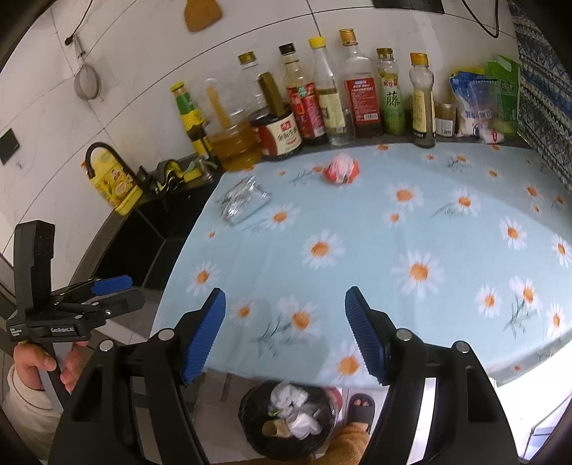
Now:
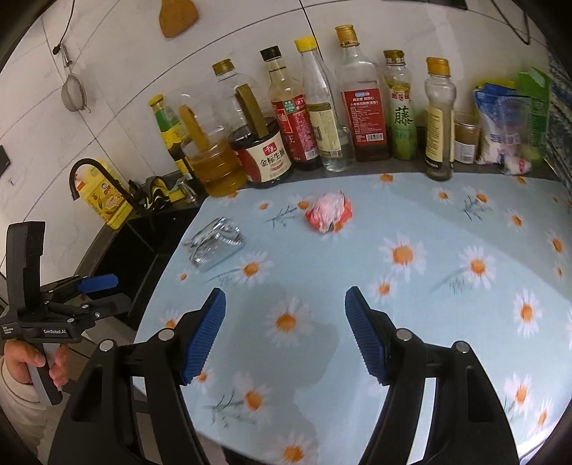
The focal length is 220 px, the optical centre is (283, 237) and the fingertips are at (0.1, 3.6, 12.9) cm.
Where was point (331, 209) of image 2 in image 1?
[344, 164]
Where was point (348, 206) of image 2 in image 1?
[356, 165]
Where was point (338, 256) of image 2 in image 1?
[353, 200]
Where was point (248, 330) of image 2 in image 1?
[286, 261]
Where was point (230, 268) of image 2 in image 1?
[259, 219]
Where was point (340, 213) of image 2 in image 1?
[351, 169]
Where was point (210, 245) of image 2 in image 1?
[243, 198]
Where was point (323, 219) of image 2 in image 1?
[339, 172]
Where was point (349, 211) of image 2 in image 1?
[357, 169]
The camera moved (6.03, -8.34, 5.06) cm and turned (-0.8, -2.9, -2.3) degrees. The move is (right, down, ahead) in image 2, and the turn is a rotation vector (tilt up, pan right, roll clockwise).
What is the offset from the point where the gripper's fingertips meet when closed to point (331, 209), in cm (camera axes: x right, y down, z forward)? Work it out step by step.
Same point in image 1: (344, 164)
Lens distortion: too large to triangulate
Estimated depth ≈ 28.1 cm
Right of the camera = (x − centre x) × depth / focal length = (331 − 283) × 28.1 / 220 = 6.1 cm
Down from the camera = (y − centre y) × depth / focal length = (209 − 237) × 28.1 / 220 = -3.6 cm
From the fingertips = (right, down, depth) − fingertips = (6.1, -3.6, 28.1) − (0.1, 3.6, 12.9) = (6.0, -7.2, 15.2) cm
Between the fingers? no
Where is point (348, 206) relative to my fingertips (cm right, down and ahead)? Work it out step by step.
Same point in image 1: (356, 165)
Lens distortion: too large to triangulate
Estimated depth ≈ 30.0 cm
Right of the camera ≈ 9.2 cm
Down from the camera ≈ -4.4 cm
From the fingertips = (right, down, depth) − fingertips = (9.2, -4.4, 30.0) − (0.1, 3.6, 12.9) = (9.1, -8.0, 17.1) cm
Between the fingers? no
